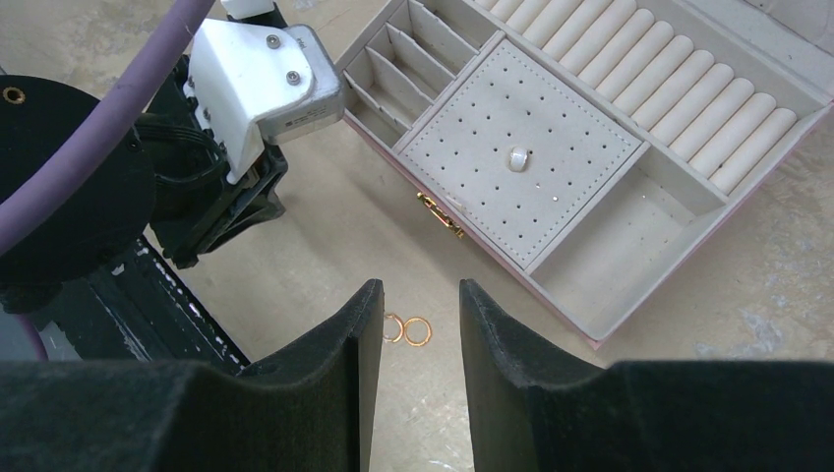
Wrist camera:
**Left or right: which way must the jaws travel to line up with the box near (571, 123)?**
Right

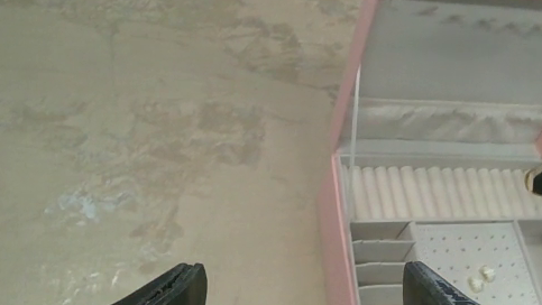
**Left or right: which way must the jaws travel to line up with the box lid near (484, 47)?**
Right

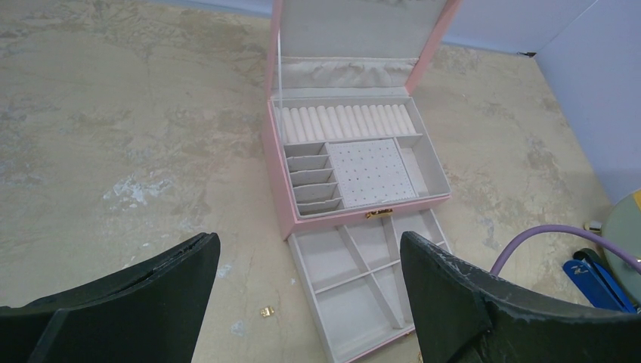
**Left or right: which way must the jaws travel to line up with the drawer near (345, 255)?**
Right

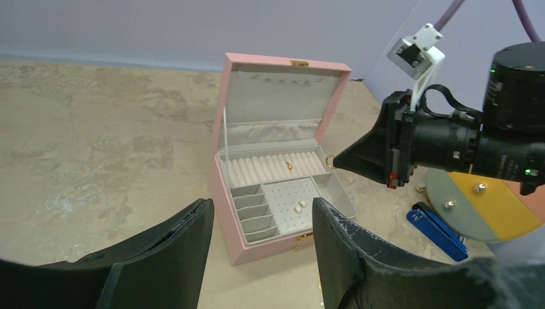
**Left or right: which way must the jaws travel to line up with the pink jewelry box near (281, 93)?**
Right

